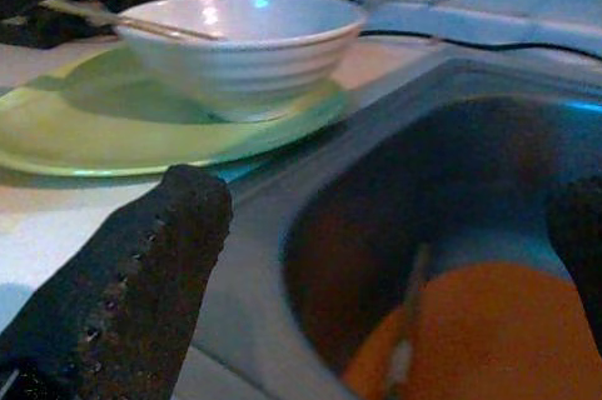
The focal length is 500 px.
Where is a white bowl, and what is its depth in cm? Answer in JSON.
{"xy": [284, 41], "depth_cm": 26.8}
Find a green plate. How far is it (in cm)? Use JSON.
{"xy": [95, 116], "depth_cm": 33.1}
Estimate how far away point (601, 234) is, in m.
0.084
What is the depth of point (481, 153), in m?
0.427
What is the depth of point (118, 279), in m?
0.062
